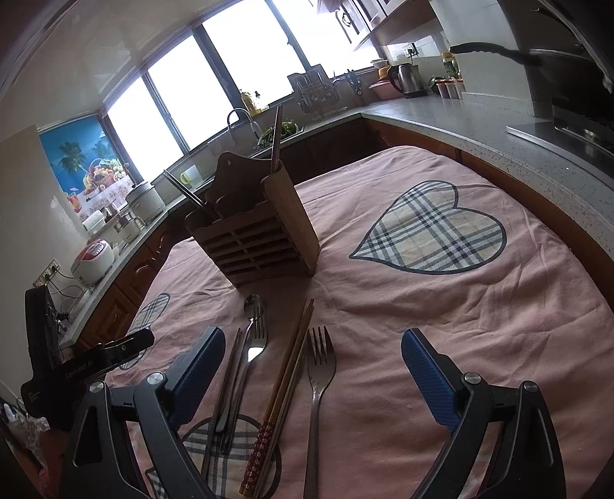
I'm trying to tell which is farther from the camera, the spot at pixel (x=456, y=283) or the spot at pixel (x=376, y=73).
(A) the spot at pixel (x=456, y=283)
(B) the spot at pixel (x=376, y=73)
(B)
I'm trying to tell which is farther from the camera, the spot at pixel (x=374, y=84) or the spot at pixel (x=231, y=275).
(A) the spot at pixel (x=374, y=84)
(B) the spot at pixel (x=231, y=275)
(A)
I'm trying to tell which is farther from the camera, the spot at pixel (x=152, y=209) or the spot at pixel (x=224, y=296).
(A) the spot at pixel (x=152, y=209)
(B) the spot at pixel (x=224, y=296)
(A)
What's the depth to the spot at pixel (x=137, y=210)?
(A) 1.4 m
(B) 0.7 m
(A)
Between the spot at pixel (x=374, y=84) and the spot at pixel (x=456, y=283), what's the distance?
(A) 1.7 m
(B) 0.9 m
(A)
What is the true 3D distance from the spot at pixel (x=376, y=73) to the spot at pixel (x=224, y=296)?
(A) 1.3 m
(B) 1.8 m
(B)
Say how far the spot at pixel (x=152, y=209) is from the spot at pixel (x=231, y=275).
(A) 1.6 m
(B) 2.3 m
(A)
